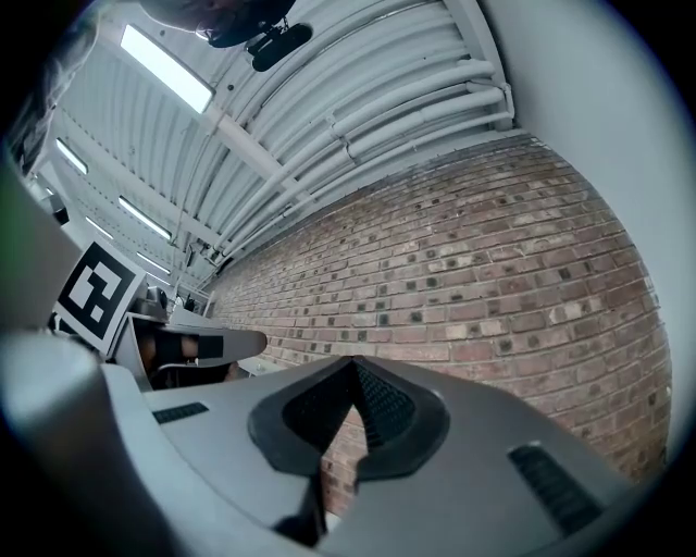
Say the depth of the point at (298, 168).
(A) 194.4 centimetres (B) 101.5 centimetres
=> (B)
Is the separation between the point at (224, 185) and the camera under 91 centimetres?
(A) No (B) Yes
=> (A)
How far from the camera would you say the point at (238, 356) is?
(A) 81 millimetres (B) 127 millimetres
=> (B)
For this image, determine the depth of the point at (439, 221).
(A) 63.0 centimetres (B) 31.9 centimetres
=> (A)
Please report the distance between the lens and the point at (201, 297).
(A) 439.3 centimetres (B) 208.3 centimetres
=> (B)
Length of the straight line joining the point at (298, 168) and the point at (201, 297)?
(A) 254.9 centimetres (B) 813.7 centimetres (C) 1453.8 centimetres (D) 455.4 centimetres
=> (A)
